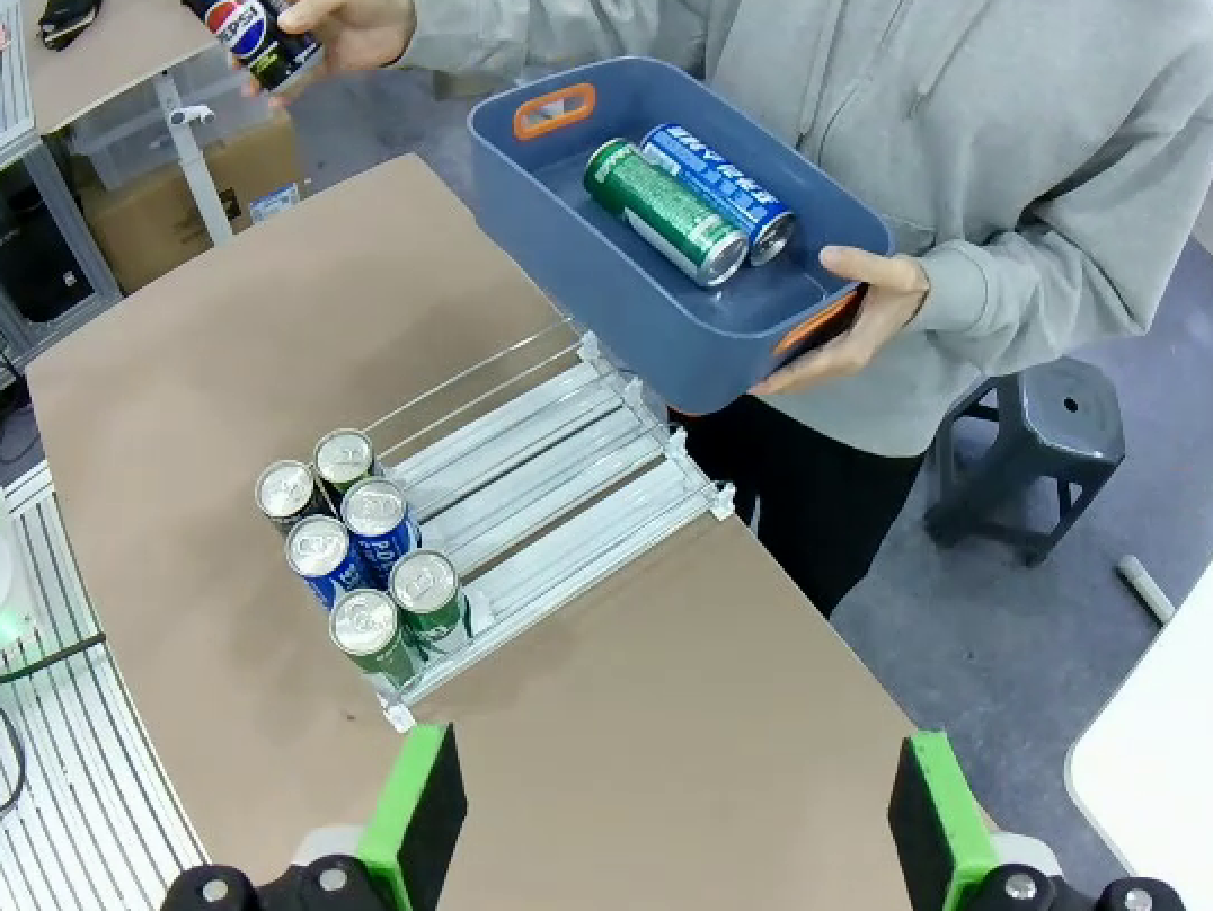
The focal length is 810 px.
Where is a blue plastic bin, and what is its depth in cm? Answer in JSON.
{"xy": [697, 343], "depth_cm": 48.6}
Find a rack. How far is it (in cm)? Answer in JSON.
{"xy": [558, 481], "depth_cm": 78.2}
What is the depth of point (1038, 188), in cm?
54.2
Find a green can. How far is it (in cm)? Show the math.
Pixel: (673, 219)
Opposite edges: (644, 238), (686, 187)
Size in the image = √((686 - 644)² + (238 - 187)²) = 66 px
Real size ≈ 5.0 cm
Depth = focal length × real size / size in the image = 810 × 5.0 / 66 = 61.4 cm
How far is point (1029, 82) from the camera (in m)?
0.478
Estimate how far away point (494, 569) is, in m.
0.739
